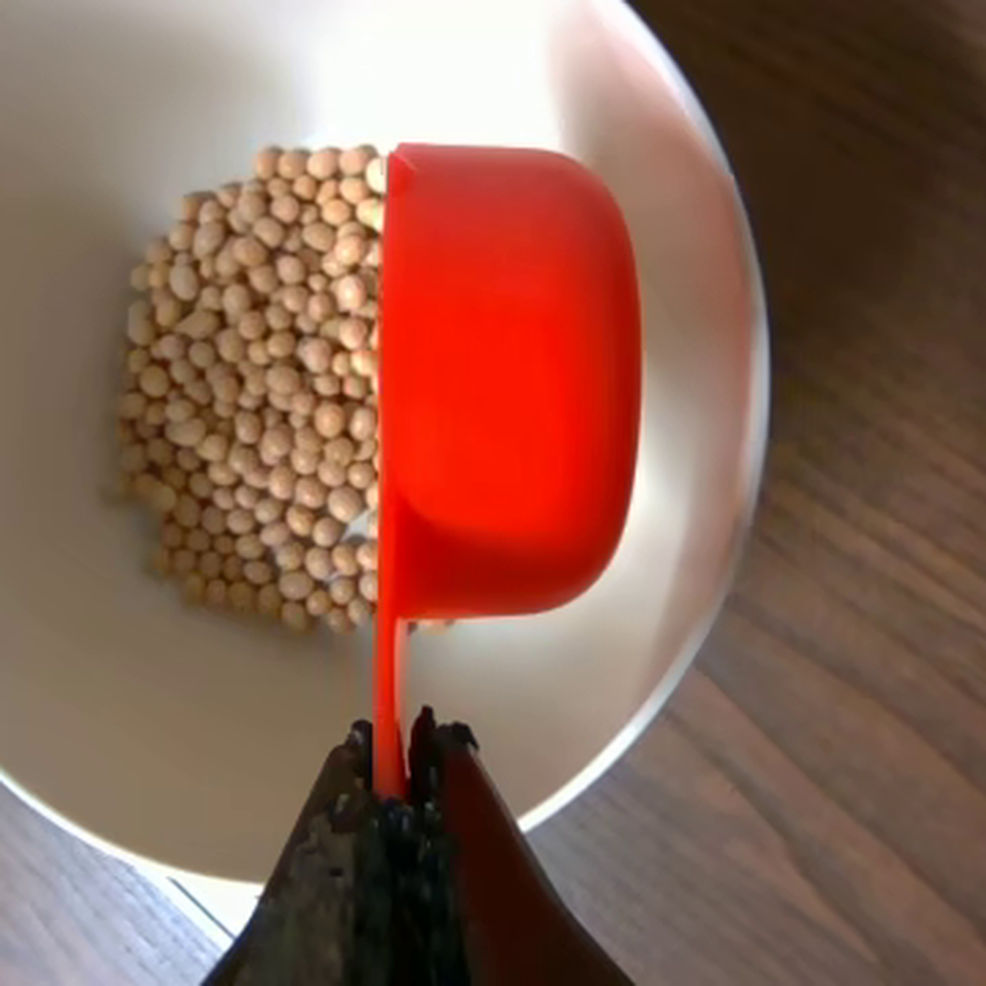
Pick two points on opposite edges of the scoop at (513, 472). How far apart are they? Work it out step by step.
Real size: about 2.7 cm
Endpoints: (382, 470), (631, 474)
Apparent size = sqrt((631 - 382)^2 + (474 - 470)^2) = 249 px
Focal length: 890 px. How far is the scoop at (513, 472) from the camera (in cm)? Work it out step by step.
Distance from the camera = focal length * real size / apparent size = 890 * 2.7 / 249 = 9.7 cm
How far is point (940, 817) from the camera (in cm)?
20.9
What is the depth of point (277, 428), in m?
0.205
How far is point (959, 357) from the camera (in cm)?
20.1
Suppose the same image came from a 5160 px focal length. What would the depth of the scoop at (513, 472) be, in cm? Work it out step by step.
Distance from the camera = focal length * real size / apparent size = 5160 * 2.7 / 249 = 56.0 cm
